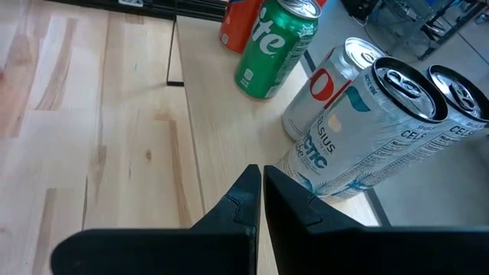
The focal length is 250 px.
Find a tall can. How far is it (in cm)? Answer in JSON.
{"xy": [352, 56], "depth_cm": 22.5}
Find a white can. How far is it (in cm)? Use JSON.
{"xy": [467, 101], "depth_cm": 17.5}
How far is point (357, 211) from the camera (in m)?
0.28
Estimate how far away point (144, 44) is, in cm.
52.1
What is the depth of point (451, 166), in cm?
203.8
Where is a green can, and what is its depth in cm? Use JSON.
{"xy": [286, 23], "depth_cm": 24.8}
